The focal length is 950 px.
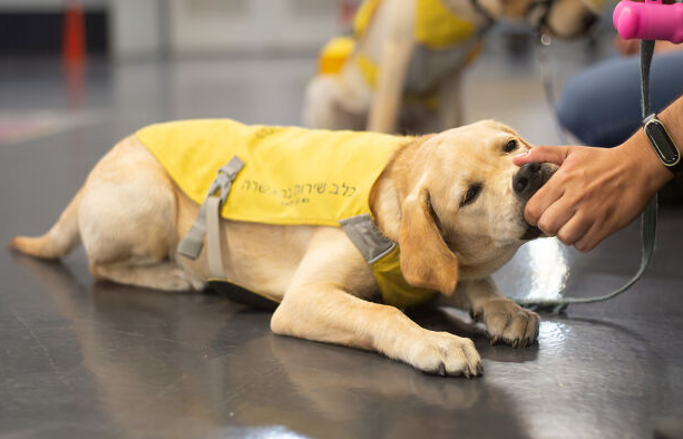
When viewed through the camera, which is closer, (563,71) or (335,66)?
(335,66)

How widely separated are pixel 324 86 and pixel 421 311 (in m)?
2.36

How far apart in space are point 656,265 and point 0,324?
5.25 feet

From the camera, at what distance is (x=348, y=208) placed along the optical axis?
1947 millimetres

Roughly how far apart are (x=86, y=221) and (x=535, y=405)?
1268 millimetres

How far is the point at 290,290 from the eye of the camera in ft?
6.30

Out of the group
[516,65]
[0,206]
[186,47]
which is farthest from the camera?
[186,47]

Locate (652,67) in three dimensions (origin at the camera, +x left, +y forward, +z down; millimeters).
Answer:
(-1039, 3129, -508)

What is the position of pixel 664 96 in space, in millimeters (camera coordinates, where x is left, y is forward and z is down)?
(-1074, 3114, -409)

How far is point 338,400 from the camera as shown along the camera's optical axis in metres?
1.57

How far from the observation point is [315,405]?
155 cm

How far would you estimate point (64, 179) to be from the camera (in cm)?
384

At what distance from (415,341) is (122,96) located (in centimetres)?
588

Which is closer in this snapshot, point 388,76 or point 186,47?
point 388,76

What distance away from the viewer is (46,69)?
417 inches

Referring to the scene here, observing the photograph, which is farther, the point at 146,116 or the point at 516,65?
the point at 516,65

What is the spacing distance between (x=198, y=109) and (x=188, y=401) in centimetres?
464

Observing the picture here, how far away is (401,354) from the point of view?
1713 mm

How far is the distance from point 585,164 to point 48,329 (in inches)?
45.7

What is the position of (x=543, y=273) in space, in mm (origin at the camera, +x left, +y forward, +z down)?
(-517, 2419, 138)

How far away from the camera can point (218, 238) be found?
2.17 m

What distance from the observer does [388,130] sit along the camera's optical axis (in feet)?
13.0

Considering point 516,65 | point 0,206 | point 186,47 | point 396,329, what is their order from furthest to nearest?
1. point 186,47
2. point 516,65
3. point 0,206
4. point 396,329
